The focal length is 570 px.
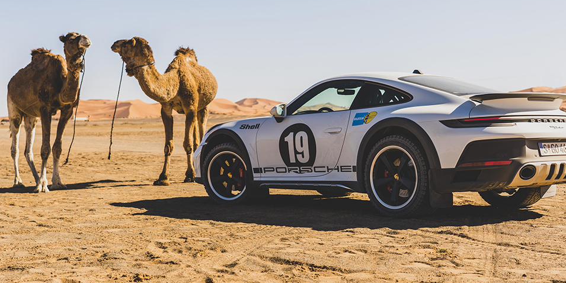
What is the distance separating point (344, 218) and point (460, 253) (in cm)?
193

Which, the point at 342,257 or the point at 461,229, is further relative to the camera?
the point at 461,229

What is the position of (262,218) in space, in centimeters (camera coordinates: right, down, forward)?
(-25, 94, 696)

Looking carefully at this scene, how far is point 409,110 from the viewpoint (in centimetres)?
628

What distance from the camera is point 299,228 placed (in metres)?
6.22

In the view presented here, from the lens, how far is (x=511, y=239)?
551cm

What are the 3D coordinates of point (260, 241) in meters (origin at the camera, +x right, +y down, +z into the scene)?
(-0.22, 0.98, 5.59)

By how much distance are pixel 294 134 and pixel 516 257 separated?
333cm

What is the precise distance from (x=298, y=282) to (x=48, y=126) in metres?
7.77

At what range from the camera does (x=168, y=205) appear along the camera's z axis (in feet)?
27.3

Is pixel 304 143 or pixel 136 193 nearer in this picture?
pixel 304 143

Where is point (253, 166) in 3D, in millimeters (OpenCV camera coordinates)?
(-402, 340, 7868)

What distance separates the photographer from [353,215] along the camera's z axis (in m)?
6.90

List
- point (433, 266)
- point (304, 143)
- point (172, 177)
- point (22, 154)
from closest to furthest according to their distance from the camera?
point (433, 266) → point (304, 143) → point (172, 177) → point (22, 154)

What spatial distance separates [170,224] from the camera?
6.68 meters

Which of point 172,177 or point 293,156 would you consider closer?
point 293,156

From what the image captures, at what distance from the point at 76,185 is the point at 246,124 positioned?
512 cm

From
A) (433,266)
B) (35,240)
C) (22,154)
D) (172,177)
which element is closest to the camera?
(433,266)

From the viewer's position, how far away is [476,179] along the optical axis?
581cm

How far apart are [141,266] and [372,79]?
3.66 meters

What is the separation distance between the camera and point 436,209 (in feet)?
21.7

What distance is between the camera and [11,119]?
11.5 meters

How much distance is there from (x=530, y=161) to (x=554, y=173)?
1.39 ft
